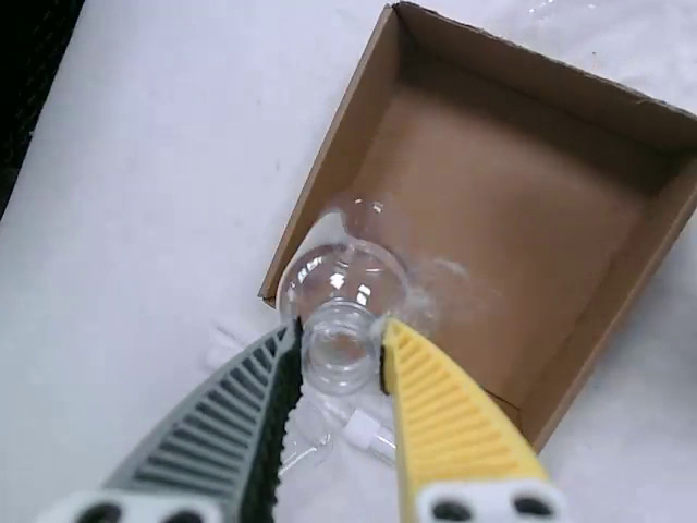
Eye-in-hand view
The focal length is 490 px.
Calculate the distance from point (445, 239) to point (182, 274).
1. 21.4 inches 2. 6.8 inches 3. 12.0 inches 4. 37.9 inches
2

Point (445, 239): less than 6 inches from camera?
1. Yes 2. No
2

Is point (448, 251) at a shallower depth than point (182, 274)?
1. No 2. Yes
2

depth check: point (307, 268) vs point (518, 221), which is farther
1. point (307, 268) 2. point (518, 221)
2

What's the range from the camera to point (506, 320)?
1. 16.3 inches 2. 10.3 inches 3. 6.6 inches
2

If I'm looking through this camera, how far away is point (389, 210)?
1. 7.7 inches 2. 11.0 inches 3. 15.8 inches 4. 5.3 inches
2

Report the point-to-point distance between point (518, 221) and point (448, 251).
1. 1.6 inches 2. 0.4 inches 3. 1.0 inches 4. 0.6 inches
1

